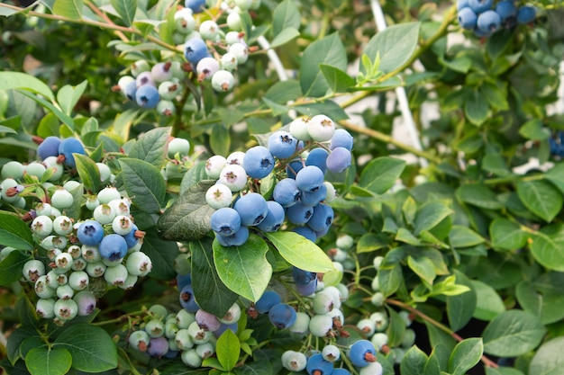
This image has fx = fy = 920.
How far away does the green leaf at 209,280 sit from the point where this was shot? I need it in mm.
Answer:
~485 millimeters
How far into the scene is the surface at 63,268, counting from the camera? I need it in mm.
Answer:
~466 millimeters
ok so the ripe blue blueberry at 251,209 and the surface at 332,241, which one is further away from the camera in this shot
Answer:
The surface at 332,241
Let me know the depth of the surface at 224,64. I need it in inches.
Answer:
~23 inches
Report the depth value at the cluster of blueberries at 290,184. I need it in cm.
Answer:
~46 centimeters
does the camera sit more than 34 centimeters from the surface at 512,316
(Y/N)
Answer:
Y
